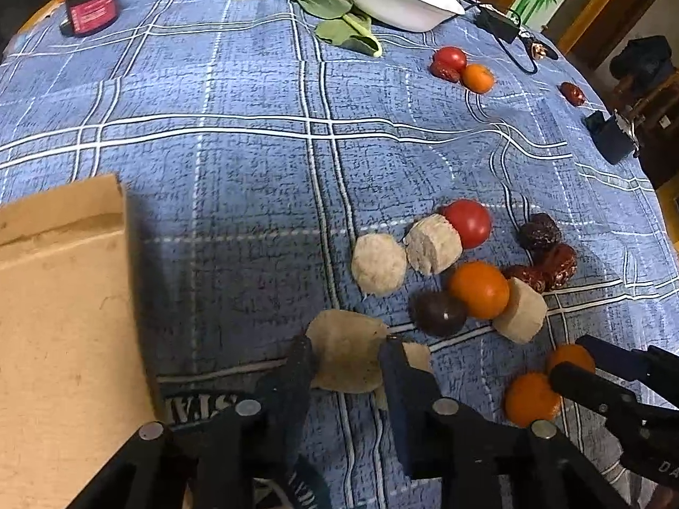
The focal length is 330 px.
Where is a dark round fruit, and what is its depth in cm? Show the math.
Location: (438, 313)
Edges: (439, 291), (439, 336)
Apparent size = 336 - 291 = 45 px
Real size ≈ 2.2 cm
Depth = focal length * real size / apparent size = 330 * 2.2 / 45 = 16.1 cm
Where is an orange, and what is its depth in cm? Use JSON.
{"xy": [476, 283], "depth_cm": 15.5}
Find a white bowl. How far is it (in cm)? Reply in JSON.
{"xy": [417, 6], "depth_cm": 24.6}
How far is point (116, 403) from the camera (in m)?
0.108
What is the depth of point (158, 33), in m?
0.208
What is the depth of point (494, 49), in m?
0.345
